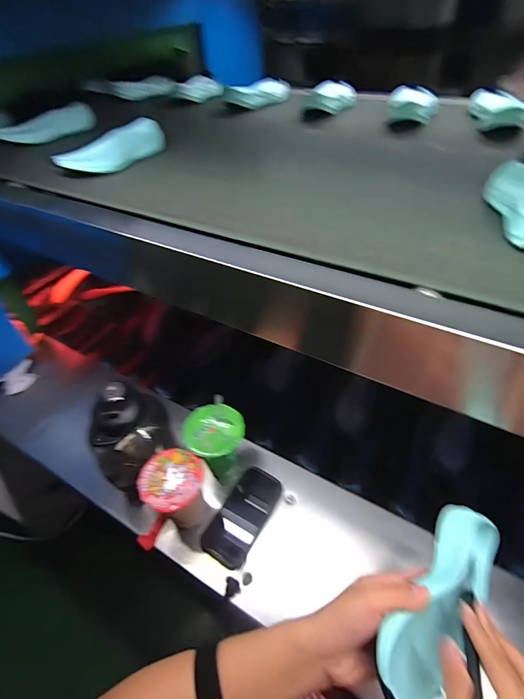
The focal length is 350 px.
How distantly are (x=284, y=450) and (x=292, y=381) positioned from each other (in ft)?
0.477

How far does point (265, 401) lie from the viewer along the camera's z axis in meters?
0.800

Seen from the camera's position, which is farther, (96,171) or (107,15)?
(107,15)

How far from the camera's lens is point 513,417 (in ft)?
1.556

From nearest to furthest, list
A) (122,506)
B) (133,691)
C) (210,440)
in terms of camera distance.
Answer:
(133,691) → (210,440) → (122,506)

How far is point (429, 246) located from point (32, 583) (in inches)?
72.81

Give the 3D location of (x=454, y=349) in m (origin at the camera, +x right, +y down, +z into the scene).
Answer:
(0.280, 0.000, 0.509)

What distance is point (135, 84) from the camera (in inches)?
39.84

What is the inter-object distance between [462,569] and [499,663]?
7.4 cm

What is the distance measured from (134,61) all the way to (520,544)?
4.712 ft

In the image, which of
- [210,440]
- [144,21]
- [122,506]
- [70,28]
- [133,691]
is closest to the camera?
[133,691]

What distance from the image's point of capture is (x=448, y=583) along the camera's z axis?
321 millimetres

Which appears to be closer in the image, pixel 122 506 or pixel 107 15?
pixel 122 506

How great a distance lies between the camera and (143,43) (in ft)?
3.142

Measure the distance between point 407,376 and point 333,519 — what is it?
277mm

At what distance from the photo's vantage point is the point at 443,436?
26.92 inches

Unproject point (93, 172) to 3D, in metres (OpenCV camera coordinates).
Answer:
(-0.281, -0.296, 0.584)

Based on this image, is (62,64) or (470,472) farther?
(62,64)

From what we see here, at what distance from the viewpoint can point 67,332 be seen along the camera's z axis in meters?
1.017

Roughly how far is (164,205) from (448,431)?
64.8 cm

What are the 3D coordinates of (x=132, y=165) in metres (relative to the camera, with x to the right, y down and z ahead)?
(-0.230, -0.327, 0.622)

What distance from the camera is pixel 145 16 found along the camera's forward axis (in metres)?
0.924

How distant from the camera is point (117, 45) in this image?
920mm
